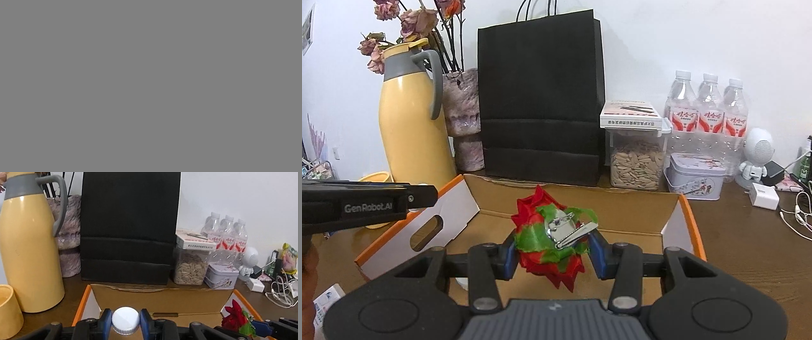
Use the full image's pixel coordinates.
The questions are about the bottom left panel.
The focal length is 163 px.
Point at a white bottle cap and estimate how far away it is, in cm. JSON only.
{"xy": [125, 320], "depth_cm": 14.2}
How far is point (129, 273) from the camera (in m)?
0.456
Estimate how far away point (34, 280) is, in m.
0.294
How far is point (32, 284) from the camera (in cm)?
29.2
